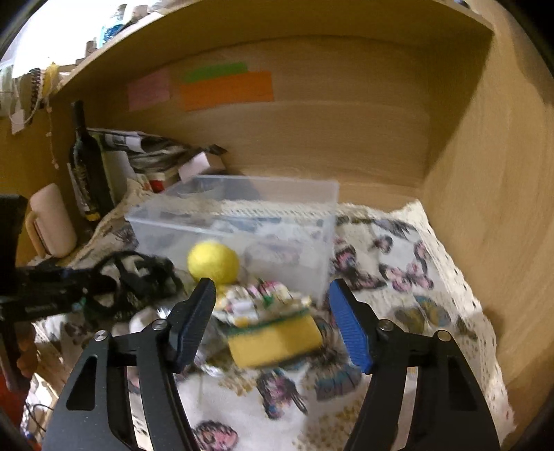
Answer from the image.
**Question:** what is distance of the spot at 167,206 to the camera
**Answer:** 310 millimetres or so.

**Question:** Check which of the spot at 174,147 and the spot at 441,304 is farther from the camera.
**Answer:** The spot at 174,147 lies farther out.

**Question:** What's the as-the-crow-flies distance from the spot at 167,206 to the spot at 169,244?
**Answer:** approx 108 millimetres

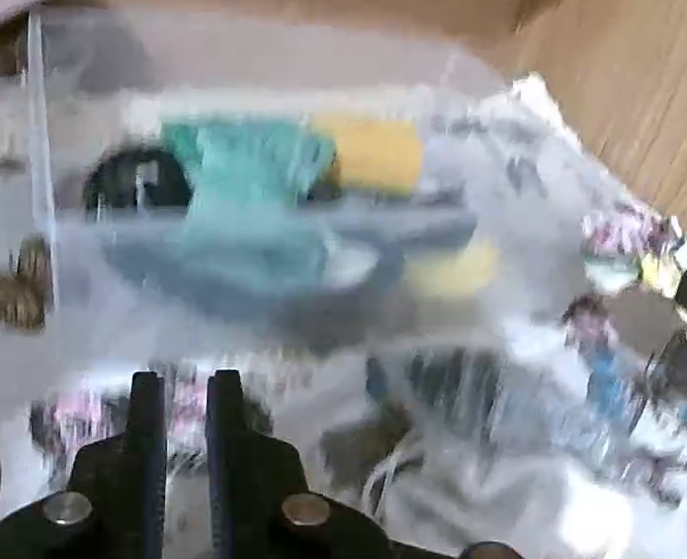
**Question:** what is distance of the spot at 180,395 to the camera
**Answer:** 204 millimetres or so.

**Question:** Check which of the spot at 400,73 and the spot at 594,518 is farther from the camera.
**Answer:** The spot at 400,73 lies farther out.

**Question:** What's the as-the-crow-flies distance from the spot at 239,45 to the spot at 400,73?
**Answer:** approx 111 millimetres

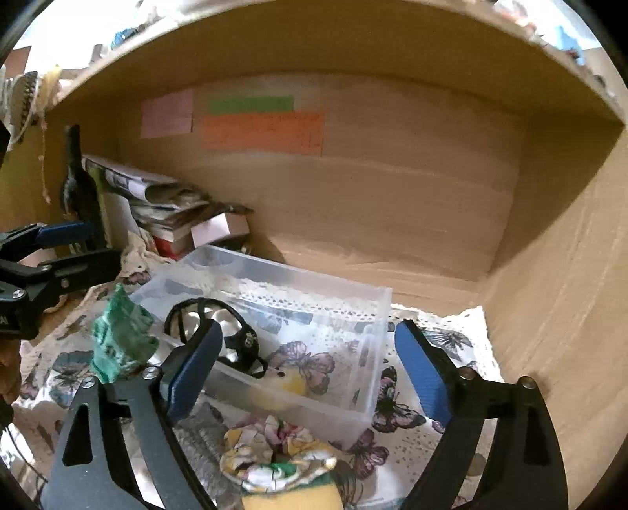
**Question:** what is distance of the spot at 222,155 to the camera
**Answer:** 362 millimetres or so.

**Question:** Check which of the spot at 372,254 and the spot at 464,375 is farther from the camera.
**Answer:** The spot at 372,254 lies farther out.

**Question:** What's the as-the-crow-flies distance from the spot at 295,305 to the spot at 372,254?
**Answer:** approx 151 millimetres

